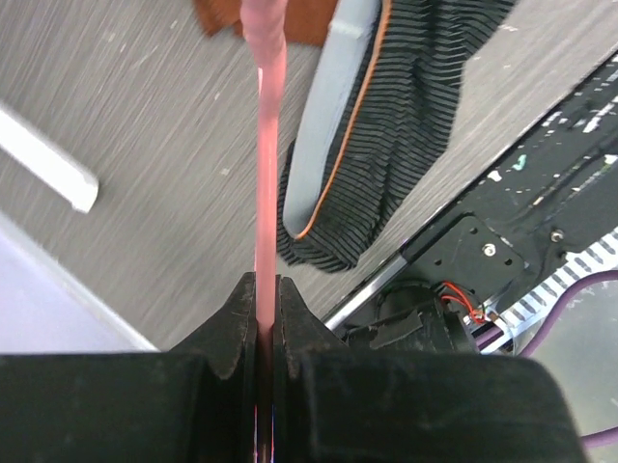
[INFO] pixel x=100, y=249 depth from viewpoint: 44 centimeters
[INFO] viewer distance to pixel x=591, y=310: 38 centimeters
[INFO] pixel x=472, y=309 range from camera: 38 centimeters
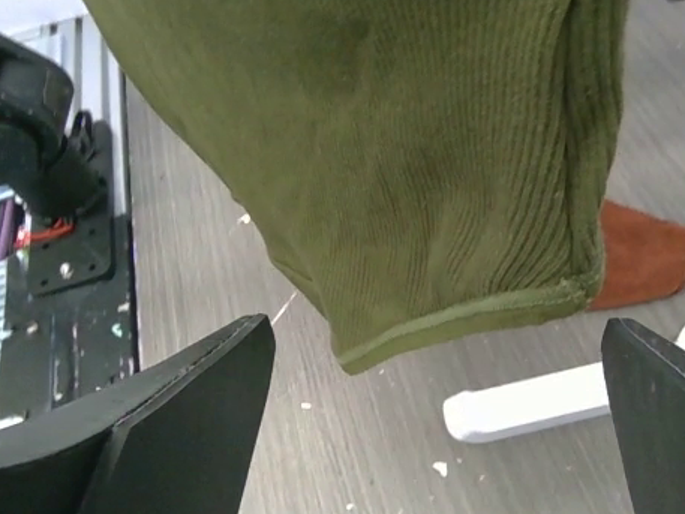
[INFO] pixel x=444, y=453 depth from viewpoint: 42 centimeters
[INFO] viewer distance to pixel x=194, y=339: 52 centimeters
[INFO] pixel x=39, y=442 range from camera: 8 centimeters
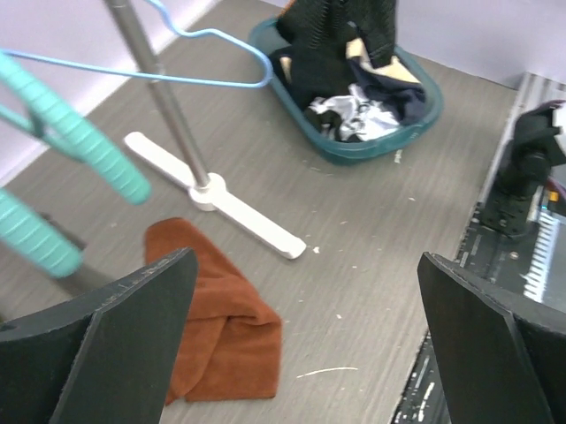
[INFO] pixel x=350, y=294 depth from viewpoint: 54 centimeters
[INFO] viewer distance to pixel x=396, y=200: 62 centimeters
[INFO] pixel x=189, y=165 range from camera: 55 centimeters
